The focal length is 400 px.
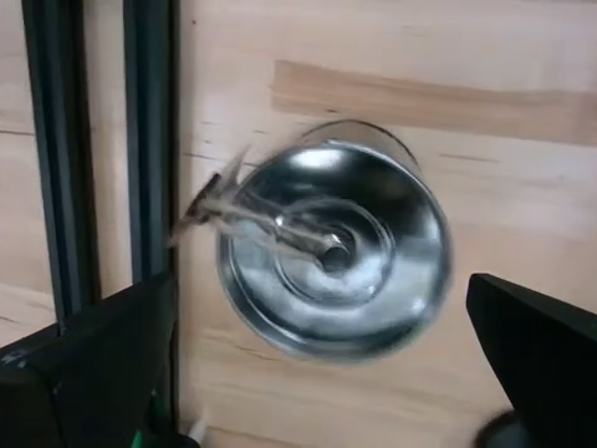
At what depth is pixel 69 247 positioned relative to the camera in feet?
0.852

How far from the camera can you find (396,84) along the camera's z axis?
0.675 ft

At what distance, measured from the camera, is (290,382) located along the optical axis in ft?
0.896

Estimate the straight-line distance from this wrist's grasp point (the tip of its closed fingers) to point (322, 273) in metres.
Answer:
0.030

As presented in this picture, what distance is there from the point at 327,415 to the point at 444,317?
10.7 cm

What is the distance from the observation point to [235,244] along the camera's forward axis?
145 millimetres

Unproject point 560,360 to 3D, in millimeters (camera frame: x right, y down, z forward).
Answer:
(48, 25, 74)

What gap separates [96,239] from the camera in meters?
0.266

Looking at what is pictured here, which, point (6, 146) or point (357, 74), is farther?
point (6, 146)

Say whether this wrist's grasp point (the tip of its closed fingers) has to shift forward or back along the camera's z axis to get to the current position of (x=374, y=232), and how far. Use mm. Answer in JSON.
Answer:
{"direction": "forward", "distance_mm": 24}

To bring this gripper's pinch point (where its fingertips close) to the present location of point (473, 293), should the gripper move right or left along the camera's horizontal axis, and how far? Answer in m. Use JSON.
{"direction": "right", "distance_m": 0.037}

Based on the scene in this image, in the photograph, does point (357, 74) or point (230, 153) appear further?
point (230, 153)

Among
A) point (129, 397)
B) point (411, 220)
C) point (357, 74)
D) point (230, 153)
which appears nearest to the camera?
point (129, 397)

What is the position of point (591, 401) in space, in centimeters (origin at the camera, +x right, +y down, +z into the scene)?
(4.9, 3.0, 6.8)

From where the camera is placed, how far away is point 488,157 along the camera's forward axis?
20.6cm

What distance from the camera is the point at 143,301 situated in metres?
0.085

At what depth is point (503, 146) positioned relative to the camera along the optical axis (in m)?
0.203

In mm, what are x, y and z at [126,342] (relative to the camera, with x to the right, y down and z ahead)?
(-34, 24, 78)

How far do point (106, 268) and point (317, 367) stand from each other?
0.159m

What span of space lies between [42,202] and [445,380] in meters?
0.275

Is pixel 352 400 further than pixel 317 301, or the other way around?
pixel 352 400

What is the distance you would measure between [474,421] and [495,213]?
133 mm

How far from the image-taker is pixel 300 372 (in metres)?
0.269

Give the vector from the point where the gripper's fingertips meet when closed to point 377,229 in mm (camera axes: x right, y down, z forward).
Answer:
(19, -19, 23)

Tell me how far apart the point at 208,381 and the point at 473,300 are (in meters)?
0.237

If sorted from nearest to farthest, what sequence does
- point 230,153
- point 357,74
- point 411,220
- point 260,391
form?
1. point 411,220
2. point 357,74
3. point 230,153
4. point 260,391

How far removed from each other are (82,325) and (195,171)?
18.5 cm
